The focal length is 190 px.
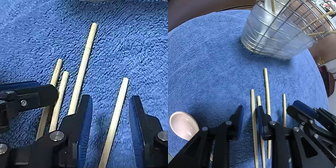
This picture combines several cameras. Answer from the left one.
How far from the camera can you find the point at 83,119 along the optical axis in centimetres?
9.9

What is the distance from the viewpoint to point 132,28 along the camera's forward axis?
15.6cm

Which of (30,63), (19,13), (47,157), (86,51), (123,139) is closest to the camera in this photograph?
(47,157)

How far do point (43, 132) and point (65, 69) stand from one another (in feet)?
0.21

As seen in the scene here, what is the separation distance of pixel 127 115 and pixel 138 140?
0.183ft

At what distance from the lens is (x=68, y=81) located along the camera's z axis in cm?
17.1

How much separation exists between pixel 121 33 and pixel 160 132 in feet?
0.35

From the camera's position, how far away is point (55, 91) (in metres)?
0.16

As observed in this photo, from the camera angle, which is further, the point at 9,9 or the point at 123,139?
the point at 9,9

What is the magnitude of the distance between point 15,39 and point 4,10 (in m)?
0.08

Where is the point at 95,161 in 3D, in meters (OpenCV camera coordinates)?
(0.007, 0.063, 0.141)

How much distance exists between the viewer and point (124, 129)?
0.14 m

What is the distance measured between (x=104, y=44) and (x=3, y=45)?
147 millimetres

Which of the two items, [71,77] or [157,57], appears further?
[71,77]

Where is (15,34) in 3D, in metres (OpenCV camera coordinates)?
(-0.091, -0.061, 0.227)

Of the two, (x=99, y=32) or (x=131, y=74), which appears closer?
(x=131, y=74)

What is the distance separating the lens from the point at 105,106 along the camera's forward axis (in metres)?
0.15

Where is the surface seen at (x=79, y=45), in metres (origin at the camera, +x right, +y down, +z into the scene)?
(-0.004, -0.036, 0.176)

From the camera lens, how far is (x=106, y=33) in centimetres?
16.6

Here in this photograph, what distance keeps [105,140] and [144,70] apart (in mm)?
64

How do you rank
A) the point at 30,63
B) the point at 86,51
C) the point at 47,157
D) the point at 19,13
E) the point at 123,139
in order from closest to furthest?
the point at 47,157 < the point at 123,139 < the point at 86,51 < the point at 30,63 < the point at 19,13

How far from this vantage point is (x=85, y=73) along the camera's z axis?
0.17 meters

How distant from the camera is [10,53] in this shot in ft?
0.72
